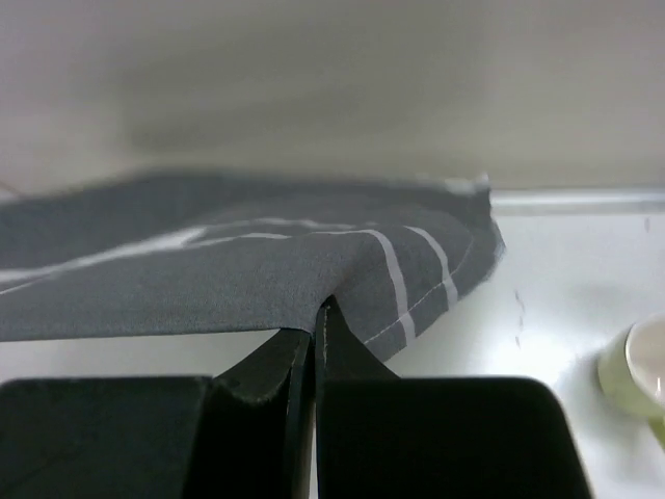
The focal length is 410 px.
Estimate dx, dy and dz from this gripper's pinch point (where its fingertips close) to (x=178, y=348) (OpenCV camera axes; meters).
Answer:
(-0.212, 0.115, 0.420)

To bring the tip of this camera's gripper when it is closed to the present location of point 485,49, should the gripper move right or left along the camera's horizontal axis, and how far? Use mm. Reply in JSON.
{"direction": "right", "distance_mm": 144}

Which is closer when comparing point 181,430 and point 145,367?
point 181,430

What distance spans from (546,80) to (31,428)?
1.521 feet

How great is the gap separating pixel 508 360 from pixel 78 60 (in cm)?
58.2

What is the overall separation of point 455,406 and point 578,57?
1.438 feet

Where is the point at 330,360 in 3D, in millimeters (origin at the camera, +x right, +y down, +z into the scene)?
(-1, 23, 87)

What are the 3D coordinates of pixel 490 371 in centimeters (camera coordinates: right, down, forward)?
(17.6, 13.4, 45.9)

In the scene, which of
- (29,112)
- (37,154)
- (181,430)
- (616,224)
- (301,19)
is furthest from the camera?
(37,154)

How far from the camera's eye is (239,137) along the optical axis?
526 millimetres

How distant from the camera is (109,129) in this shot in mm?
547

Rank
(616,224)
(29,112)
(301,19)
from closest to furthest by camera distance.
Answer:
(301,19), (616,224), (29,112)

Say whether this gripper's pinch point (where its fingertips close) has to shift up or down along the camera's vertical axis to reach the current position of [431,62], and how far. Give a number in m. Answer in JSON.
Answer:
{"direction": "up", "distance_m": 0.201}

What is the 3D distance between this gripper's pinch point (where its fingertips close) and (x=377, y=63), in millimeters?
328

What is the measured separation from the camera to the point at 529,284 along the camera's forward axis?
0.493 m

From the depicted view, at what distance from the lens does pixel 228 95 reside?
0.464 m

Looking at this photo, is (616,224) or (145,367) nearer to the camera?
(616,224)

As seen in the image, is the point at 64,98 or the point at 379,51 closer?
the point at 379,51

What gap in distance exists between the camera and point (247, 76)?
43.6cm

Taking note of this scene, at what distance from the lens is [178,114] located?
503mm

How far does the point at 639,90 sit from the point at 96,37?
542mm

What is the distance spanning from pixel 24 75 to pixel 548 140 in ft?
2.005

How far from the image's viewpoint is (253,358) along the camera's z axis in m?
0.090

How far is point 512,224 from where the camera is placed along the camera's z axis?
0.534 metres

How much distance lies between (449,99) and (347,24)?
132 millimetres

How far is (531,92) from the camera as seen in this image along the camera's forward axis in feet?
1.331

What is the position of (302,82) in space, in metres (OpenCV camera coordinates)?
(-0.033, -0.180, 0.433)
